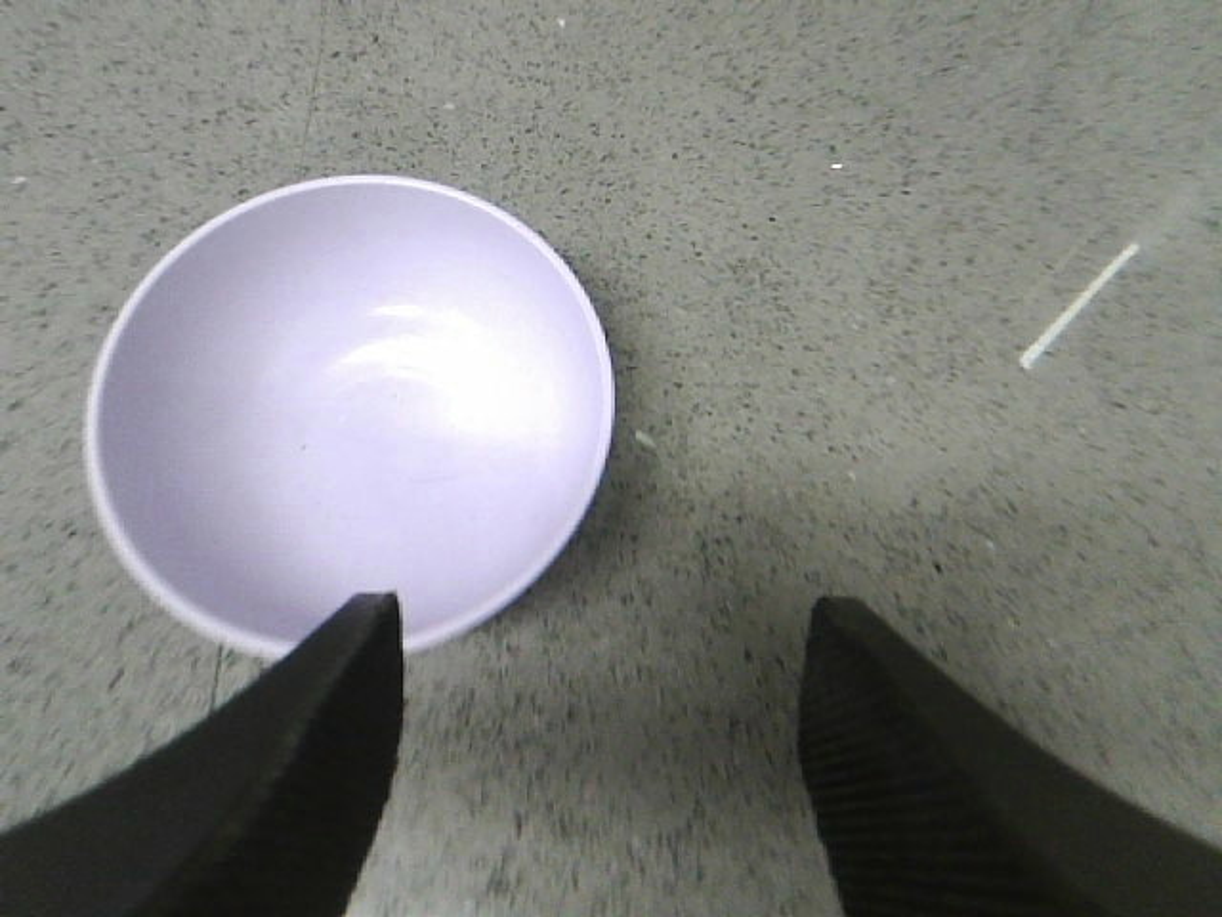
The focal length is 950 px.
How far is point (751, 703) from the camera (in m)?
0.279
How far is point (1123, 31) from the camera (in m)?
0.383
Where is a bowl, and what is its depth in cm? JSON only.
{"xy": [354, 390], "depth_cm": 29.8}
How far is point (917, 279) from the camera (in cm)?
33.5
